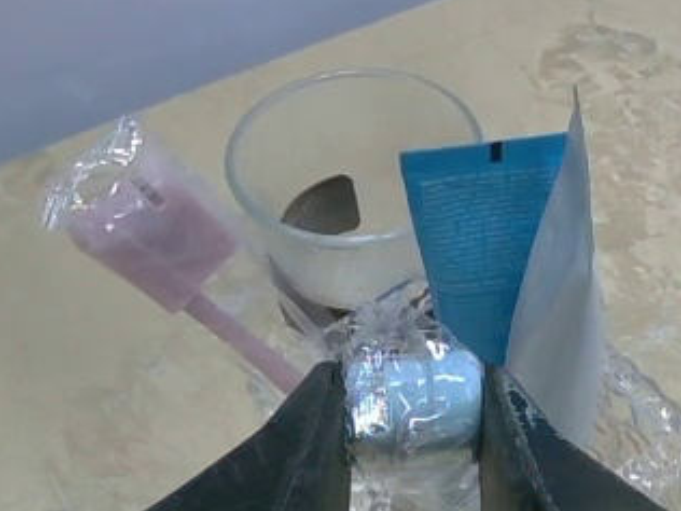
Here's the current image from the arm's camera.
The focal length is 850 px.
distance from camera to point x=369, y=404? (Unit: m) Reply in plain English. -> That's 0.128 m.
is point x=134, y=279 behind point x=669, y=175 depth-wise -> No
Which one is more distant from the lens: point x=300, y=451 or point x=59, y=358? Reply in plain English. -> point x=59, y=358
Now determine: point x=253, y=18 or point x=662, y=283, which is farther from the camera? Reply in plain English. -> Point x=253, y=18 is the farther one.
